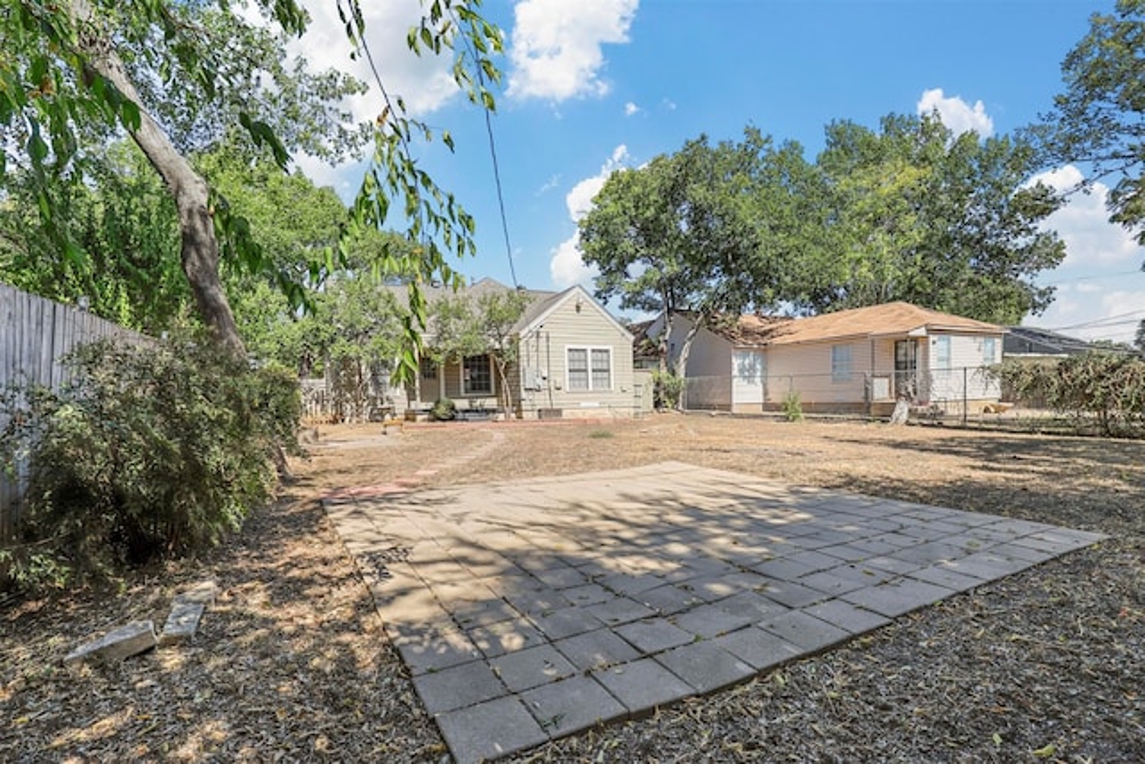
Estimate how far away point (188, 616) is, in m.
2.768
